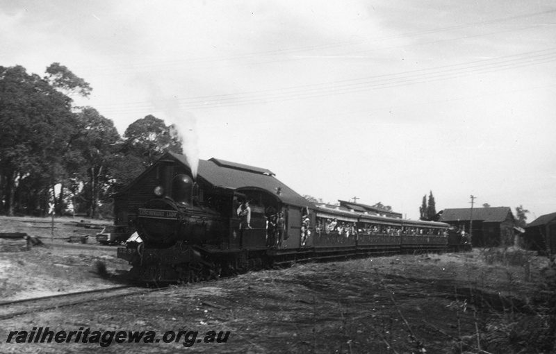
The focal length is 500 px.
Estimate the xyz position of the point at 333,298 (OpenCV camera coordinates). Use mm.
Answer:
(1245, 2733, 11336)

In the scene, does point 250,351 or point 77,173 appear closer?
point 250,351

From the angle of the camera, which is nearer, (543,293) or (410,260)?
(543,293)

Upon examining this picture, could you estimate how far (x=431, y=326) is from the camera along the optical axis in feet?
25.8

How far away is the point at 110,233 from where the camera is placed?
3272 centimetres

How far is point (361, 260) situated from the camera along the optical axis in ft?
83.1

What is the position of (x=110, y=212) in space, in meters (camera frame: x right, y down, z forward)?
(-21.50, 4.60, 64.69)

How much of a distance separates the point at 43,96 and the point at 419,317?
119 feet

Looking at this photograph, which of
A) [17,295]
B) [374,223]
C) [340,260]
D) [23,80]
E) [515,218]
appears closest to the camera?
[17,295]

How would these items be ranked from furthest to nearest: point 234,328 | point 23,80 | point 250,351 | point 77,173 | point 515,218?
point 515,218 → point 77,173 → point 23,80 → point 234,328 → point 250,351

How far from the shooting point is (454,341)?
23.0 feet

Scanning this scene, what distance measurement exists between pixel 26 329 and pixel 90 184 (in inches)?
2082

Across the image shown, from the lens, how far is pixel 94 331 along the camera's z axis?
7793 mm

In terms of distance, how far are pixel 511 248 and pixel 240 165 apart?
17.6m

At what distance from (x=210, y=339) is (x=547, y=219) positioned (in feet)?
147

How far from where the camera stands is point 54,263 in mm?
15875

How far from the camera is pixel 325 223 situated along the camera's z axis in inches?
974

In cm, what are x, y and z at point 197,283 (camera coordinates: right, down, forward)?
(-218, 290, 1366)

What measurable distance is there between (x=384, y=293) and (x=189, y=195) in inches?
240

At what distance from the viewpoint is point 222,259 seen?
15117mm

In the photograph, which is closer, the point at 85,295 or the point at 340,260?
the point at 85,295

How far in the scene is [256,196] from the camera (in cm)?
1770

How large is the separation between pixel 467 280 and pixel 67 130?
33.7 meters
